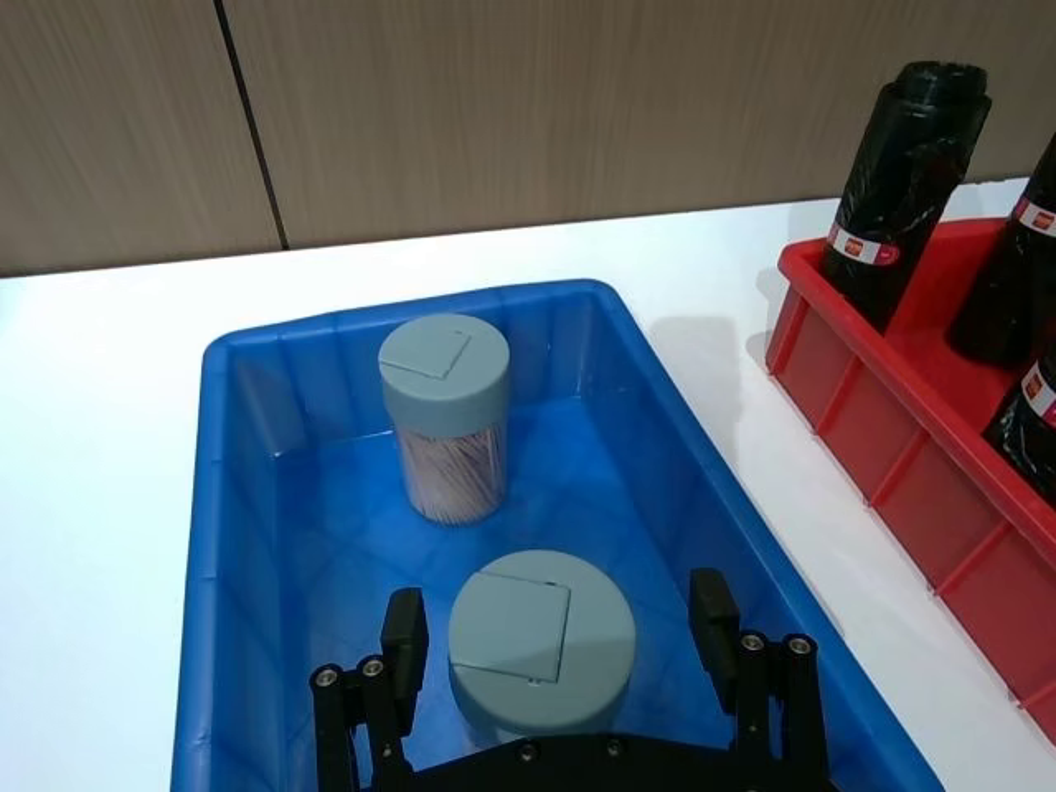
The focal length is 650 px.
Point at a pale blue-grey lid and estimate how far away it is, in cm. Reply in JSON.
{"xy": [441, 362], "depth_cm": 23.6}
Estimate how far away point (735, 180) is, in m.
0.497
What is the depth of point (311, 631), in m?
0.245
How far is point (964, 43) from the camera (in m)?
0.462
